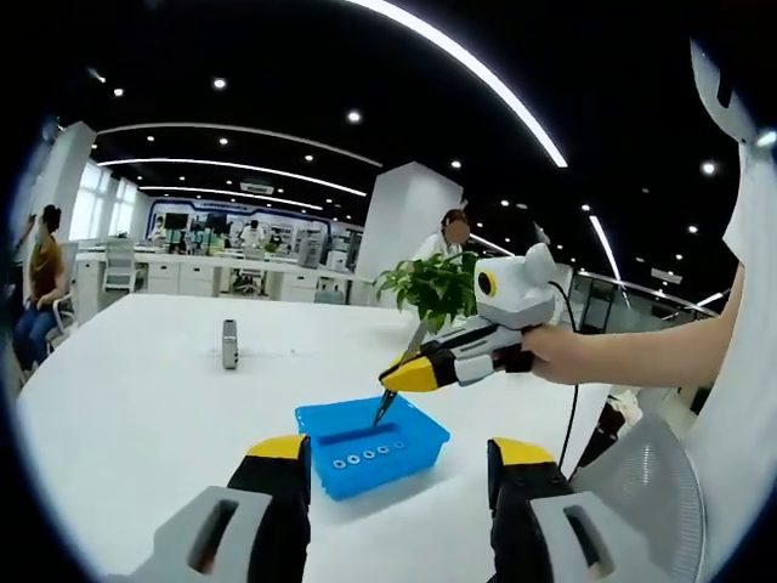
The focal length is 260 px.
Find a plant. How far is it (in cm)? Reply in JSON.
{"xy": [435, 284], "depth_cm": 72.9}
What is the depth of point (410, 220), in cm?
300.2
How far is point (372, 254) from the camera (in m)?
3.397
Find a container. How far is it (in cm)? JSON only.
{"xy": [359, 456], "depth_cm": 29.3}
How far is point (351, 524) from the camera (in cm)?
18.8
